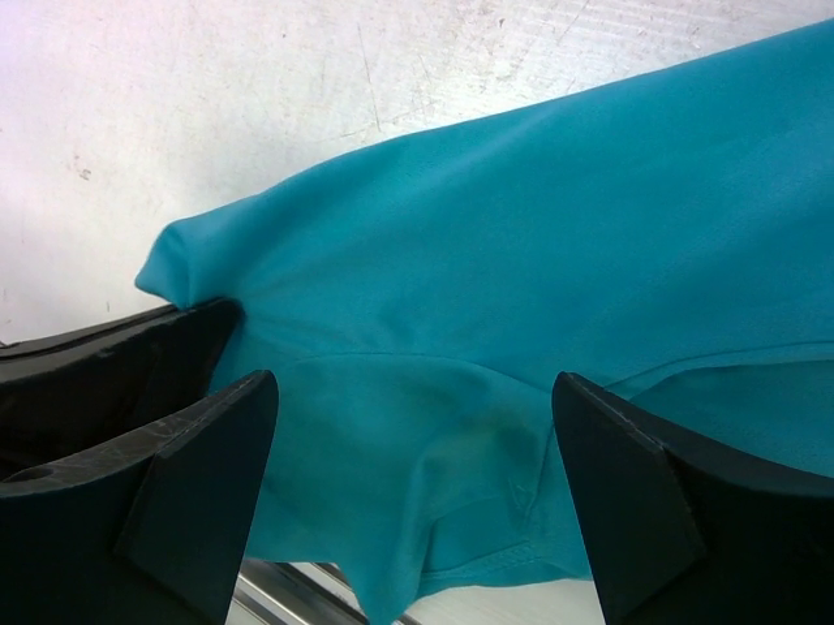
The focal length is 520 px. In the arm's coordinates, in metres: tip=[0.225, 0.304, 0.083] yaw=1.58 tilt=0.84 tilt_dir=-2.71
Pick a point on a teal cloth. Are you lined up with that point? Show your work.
Teal cloth: at (630, 233)
Where the gripper would land if it went straight down: (472, 340)
Error right in the image ≈ 0.056 m
Error up in the image ≈ 0.042 m
Image right, in the arm's axes = (cos(yaw), sin(yaw)) = (cos(1.58), sin(1.58)) = (-0.009, 1.000)
Image up, in the arm's axes = (-sin(yaw), cos(yaw)) = (-1.000, -0.009)
Move = error right * image right + error up * image up = 0.056 * (-0.009, 1.000) + 0.042 * (-1.000, -0.009) = (-0.043, 0.056) m
Goal = tip + move = (0.225, 0.304) + (-0.043, 0.056) = (0.182, 0.360) m
Distance to move = sqrt((-0.043)^2 + 0.056^2) = 0.071 m
Lined up (within 0.02 m)? 0.071 >= 0.02, so no
